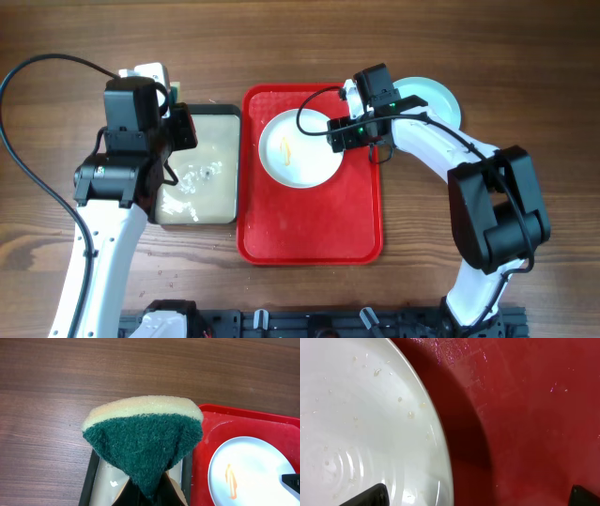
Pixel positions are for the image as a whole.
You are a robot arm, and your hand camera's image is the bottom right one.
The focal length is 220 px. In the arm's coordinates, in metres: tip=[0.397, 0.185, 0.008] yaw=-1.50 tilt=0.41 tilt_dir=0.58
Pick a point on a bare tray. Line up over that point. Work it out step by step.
Bare tray: pixel (553, 396)
Going straight down, the gripper lands at: (484, 481)
Error right in the picture ≈ 0.032 m
Error up in the picture ≈ 0.044 m
Picture right, in the arm's axes = (cos(yaw), sin(yaw)) = (cos(-1.50), sin(-1.50)) = (0.071, -0.997)
Picture up, in the arm's axes = (-sin(yaw), cos(yaw)) = (0.997, 0.071)
Move = error right · picture right + error up · picture up = 0.032 · (0.071, -0.997) + 0.044 · (0.997, 0.071) = (0.046, -0.029) m
New position = tip + move = (0.397, 0.185) + (0.046, -0.029) = (0.443, 0.156) m
Distance to move = √(0.046² + (-0.029)²) = 0.054 m
Lined up to begin with (within 0.02 m)? 0.054 ≥ 0.02, so no
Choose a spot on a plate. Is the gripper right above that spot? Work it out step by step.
Plate: pixel (354, 416)
Going straight down, the gripper lands at: (484, 481)
Error right in the picture ≈ -0.070 m
Error up in the picture ≈ 0.032 m
Picture right, in the arm's axes = (cos(yaw), sin(yaw)) = (cos(-1.50), sin(-1.50)) = (0.071, -0.997)
Picture up, in the arm's axes = (-sin(yaw), cos(yaw)) = (0.997, 0.071)
Move = error right · picture right + error up · picture up = -0.070 · (0.071, -0.997) + 0.032 · (0.997, 0.071) = (0.027, 0.072) m
New position = tip + move = (0.397, 0.185) + (0.027, 0.072) = (0.424, 0.257) m
Distance to move = √(0.027² + 0.072²) = 0.077 m
Lined up (within 0.02 m)? 0.077 ≥ 0.02, so no
